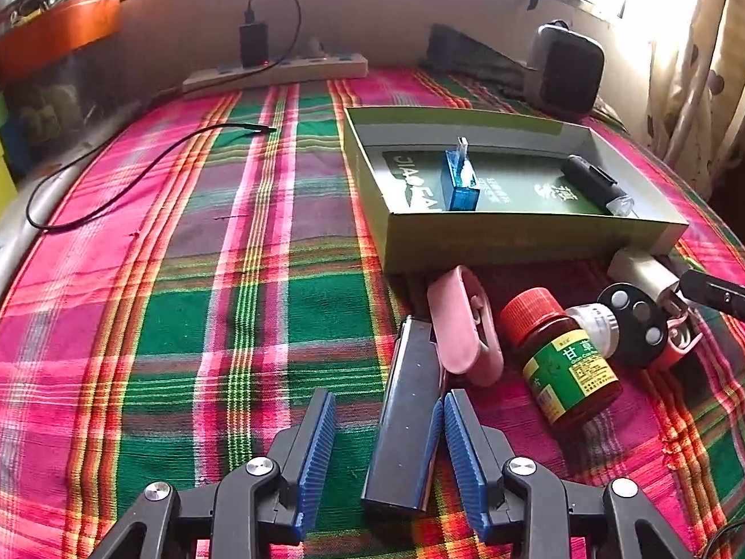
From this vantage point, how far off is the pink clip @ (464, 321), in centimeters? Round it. 13
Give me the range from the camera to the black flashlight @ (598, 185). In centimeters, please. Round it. 23
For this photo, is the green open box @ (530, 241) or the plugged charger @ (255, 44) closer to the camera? green open box
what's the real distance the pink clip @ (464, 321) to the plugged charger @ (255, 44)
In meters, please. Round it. 0.47
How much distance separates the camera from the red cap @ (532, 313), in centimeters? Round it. 13
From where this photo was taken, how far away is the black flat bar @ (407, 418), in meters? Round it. 0.12
